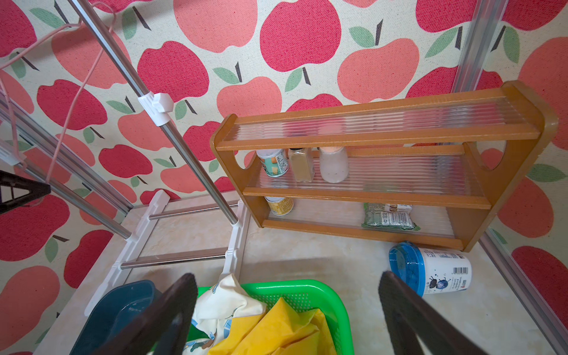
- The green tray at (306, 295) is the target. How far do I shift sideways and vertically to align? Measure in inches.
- right by 1.5 in, down by 10.8 in
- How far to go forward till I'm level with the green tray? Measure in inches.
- 6.9 in
